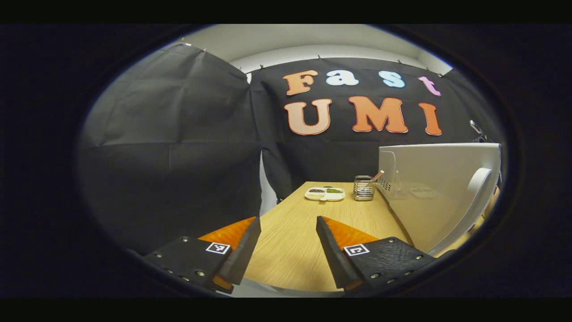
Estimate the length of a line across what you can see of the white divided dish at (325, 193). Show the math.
True size ≈ 17.8 cm
Edge pixels: (304, 193), (345, 193)
Apparent size = 345 - 304 = 41 px
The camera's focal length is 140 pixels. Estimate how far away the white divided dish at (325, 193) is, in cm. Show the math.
Depth = focal length × true size / apparent size = 140 × 17.8 / 41 = 60.8 cm
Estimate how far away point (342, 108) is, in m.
0.822
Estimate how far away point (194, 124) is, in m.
0.600
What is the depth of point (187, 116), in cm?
55.5
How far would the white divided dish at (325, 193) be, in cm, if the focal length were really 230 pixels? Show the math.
Depth = focal length × true size / apparent size = 230 × 17.8 / 41 = 99.9 cm
